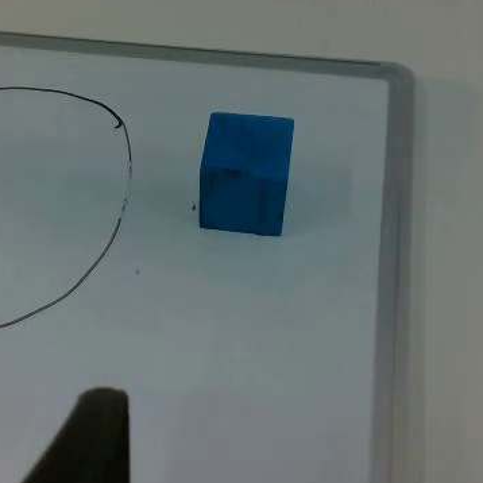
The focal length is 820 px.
the blue cube depth value: 44.0 centimetres
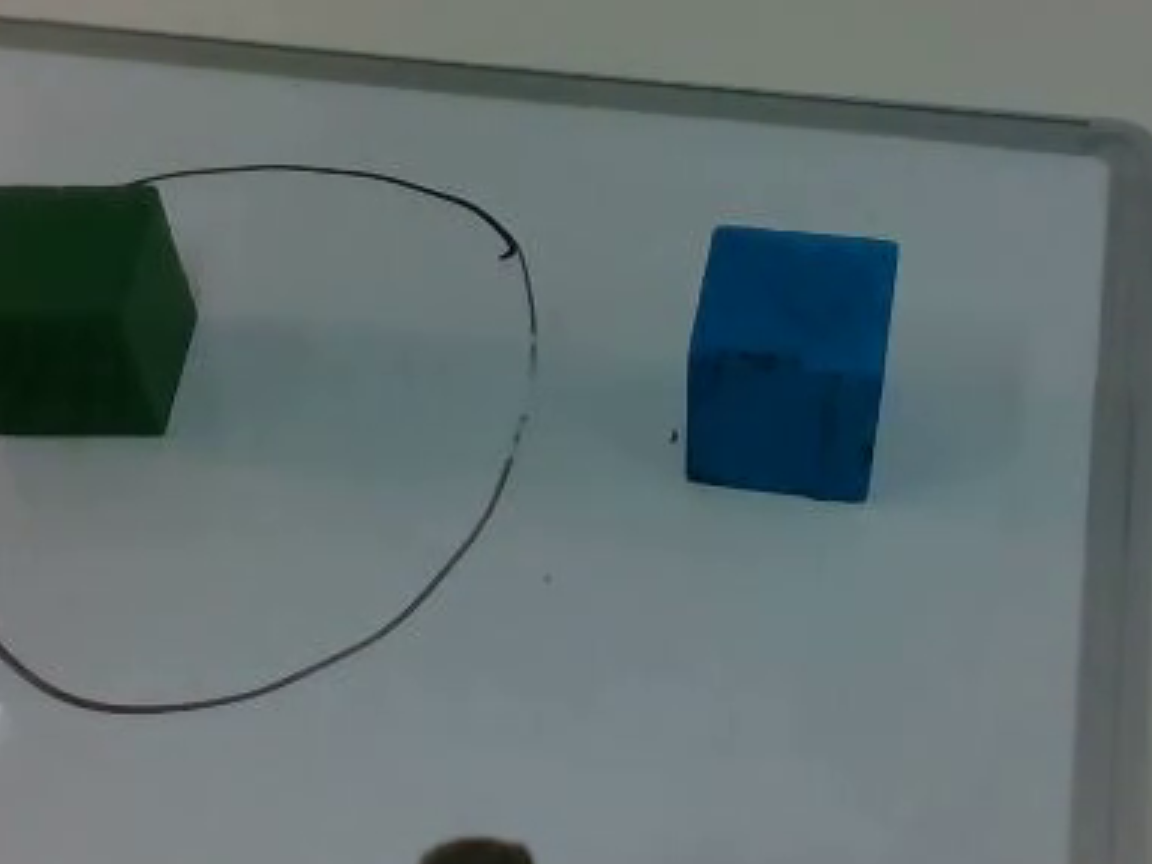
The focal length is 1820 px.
the blue cube depth value: 44.1 centimetres
